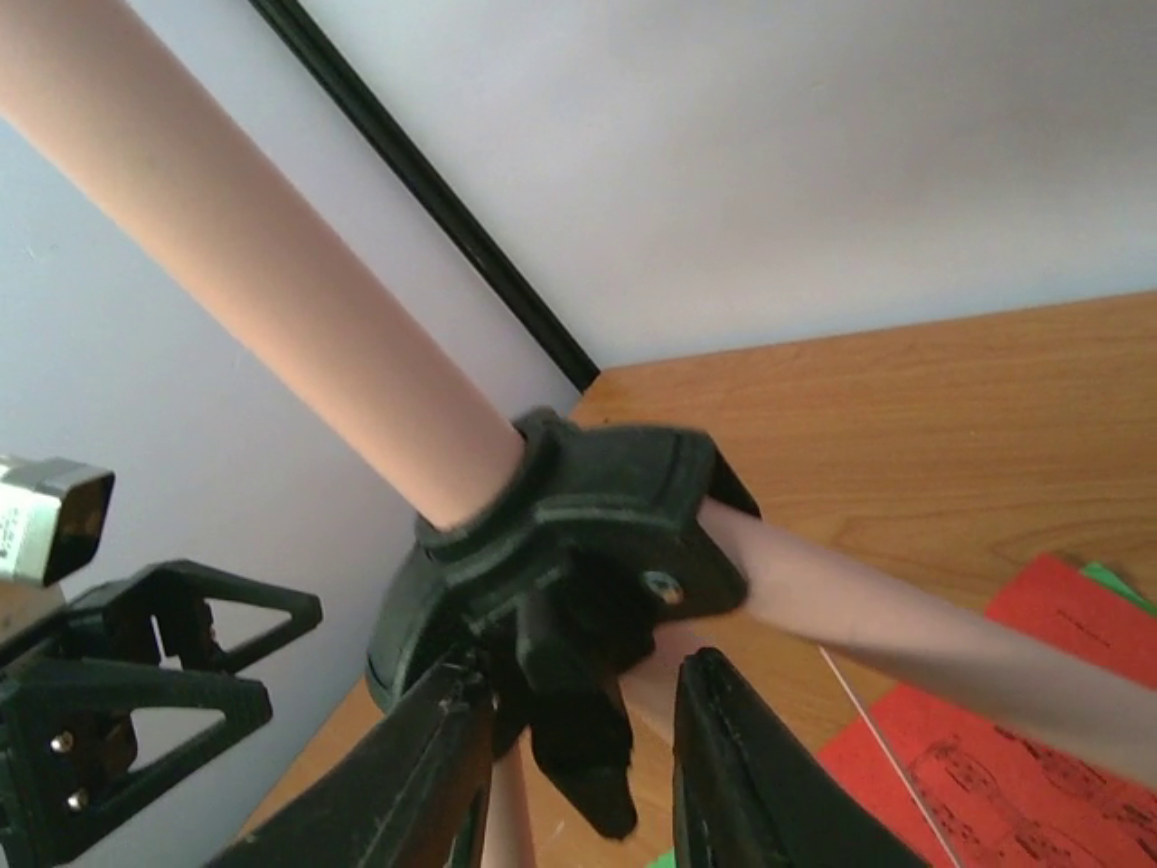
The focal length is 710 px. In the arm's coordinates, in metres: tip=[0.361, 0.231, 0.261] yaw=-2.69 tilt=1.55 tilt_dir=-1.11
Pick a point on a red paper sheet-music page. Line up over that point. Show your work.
Red paper sheet-music page: at (1015, 803)
Spot straight below the gripper: (588, 671)
Gap right in the picture ≈ 0.031 m
Gap up in the picture ≈ 0.102 m, ignoring height (the point only appears below the landing spot because of the viewpoint)
Picture right, in the arm's axes = (cos(yaw), sin(yaw)) = (cos(-2.69), sin(-2.69)) = (-0.900, -0.436)
Picture up, in the arm's axes = (-sin(yaw), cos(yaw)) = (0.436, -0.900)
Move = gap right × picture right + gap up × picture up = 0.031 × (-0.900, -0.436) + 0.102 × (0.436, -0.900) = (0.017, -0.105) m
New position = tip + move = (0.361, 0.231) + (0.017, -0.105) = (0.378, 0.126) m
Distance to move = √(0.017² + (-0.105)²) = 0.106 m
Lined up to begin with (within 0.02 m)? 0.106 ≥ 0.02, so no
